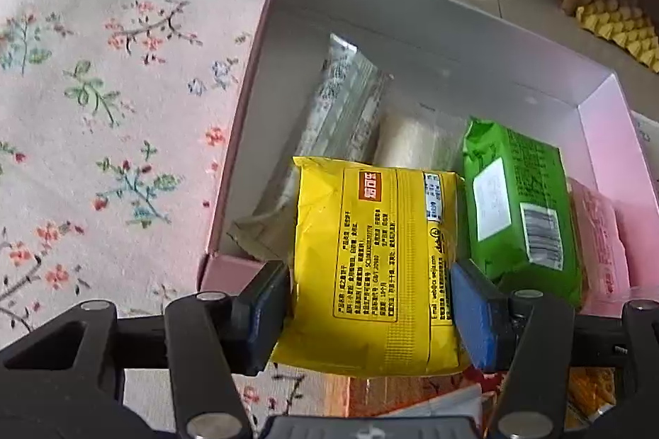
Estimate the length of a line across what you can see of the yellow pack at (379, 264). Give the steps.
Physical size ≈ 6.1 cm
Edge pixels: (367, 376), (390, 169)
Apparent size = √((390 - 367)² + (376 - 169)²) = 208 px
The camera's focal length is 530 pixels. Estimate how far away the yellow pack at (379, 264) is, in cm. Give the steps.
Distance = focal length × physical size / apparent size = 530 × 6.1 / 208 = 15.5 cm
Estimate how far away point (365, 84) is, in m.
0.26
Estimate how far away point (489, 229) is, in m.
0.24
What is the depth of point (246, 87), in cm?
21.1
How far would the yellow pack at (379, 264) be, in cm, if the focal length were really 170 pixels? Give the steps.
Distance = focal length × physical size / apparent size = 170 × 6.1 / 208 = 5.0 cm
